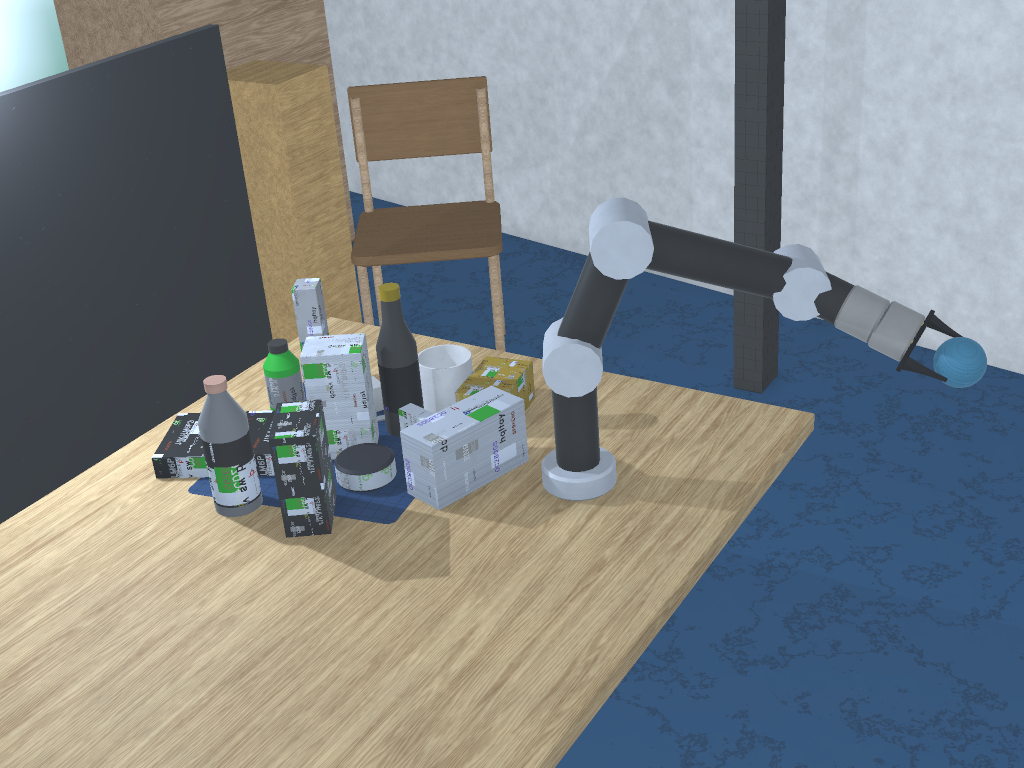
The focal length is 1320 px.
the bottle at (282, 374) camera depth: 2.0 meters
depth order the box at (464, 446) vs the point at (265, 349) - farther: The point at (265, 349)
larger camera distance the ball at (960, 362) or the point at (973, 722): The point at (973, 722)
